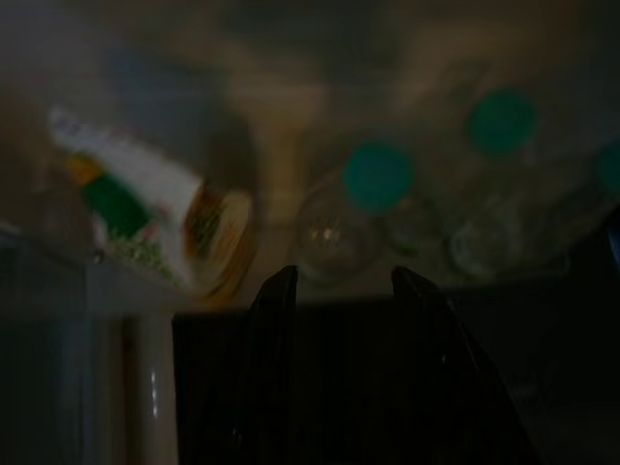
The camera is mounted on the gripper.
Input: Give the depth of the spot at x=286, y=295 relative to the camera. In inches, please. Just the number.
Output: 3.6
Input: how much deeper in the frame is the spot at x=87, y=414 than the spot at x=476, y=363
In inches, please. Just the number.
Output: 10.3
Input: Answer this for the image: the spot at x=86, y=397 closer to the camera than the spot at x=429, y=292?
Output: no
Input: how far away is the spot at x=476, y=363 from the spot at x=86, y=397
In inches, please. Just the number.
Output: 14.4
